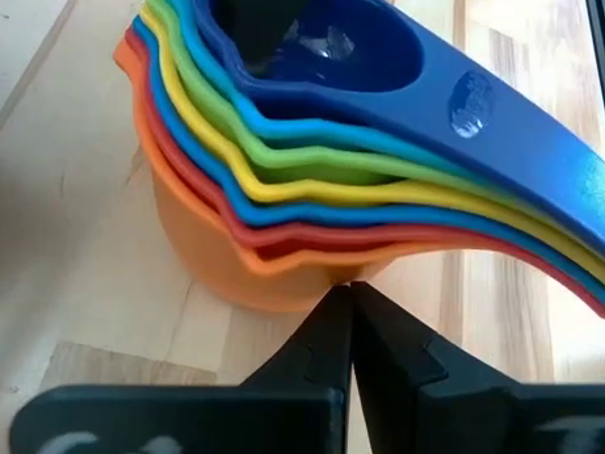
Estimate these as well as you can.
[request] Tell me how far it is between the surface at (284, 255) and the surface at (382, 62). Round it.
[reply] About 0.06 metres.
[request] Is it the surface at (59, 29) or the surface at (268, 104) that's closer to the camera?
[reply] The surface at (268, 104).
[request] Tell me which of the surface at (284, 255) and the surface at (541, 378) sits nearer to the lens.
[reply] The surface at (284, 255).
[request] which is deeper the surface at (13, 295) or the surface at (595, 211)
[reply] The surface at (13, 295).
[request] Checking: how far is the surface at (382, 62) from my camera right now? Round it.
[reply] About 0.11 metres.
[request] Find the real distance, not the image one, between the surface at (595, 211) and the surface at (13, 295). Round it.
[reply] About 0.16 metres.
